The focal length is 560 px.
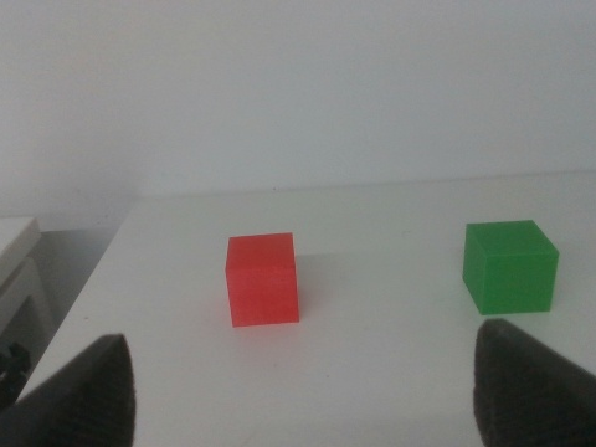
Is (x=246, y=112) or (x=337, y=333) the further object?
(x=246, y=112)

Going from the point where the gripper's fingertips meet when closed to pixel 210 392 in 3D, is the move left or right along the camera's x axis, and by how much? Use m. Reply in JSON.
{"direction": "left", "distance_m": 0.058}

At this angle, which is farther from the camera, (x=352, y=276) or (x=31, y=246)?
(x=31, y=246)

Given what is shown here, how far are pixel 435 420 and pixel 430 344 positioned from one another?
67mm

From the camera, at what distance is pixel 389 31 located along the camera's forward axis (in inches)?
22.79

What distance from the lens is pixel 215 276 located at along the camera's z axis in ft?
1.576

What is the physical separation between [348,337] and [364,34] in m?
0.335

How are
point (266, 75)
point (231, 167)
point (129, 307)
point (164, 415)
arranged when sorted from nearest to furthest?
point (164, 415) < point (129, 307) < point (266, 75) < point (231, 167)

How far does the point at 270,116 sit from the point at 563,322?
36.1 cm

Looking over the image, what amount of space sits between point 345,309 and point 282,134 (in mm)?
264

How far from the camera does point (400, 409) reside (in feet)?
1.071

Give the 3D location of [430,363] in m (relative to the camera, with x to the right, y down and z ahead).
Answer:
(0.084, 0.089, 0.359)

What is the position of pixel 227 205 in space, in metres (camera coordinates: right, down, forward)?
(-0.077, -0.020, 0.616)

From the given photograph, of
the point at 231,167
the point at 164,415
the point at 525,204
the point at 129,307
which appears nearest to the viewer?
the point at 164,415

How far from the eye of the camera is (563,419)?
8.3cm

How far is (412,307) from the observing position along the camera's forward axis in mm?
415

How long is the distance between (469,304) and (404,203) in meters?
0.189

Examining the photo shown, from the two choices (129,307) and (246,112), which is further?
(246,112)

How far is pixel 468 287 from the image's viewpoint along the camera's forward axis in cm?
42.7

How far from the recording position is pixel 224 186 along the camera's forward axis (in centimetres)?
64.4

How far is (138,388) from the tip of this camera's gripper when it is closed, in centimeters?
27.5

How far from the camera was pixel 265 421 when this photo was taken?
1.069ft

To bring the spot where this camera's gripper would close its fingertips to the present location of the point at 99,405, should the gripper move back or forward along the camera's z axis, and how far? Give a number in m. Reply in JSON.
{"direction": "back", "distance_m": 0.021}

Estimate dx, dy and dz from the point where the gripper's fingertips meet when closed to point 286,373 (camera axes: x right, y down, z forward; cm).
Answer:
(-1.1, 6.7, 24.3)

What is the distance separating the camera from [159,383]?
1.194 ft

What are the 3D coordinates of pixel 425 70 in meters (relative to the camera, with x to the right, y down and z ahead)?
(0.134, -0.162, 0.596)

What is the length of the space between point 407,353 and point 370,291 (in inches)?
3.07
